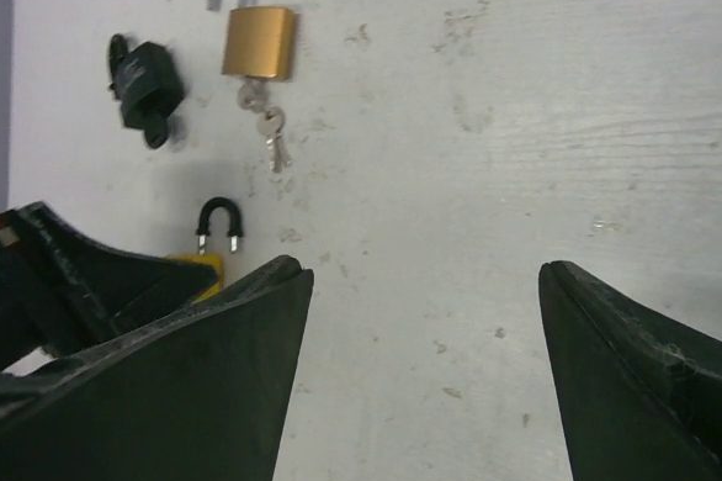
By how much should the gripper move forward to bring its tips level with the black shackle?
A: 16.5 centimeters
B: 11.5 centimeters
A: 16.5 centimeters
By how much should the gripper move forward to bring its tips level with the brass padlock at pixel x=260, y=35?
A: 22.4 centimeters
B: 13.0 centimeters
A: 22.4 centimeters
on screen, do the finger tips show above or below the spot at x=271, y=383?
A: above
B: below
A: above
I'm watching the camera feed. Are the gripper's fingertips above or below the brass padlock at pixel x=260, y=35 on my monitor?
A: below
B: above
A: below
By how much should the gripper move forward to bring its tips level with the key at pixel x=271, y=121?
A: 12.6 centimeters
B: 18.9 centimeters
B: 18.9 centimeters
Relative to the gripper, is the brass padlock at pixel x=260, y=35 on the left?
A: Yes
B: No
A: Yes
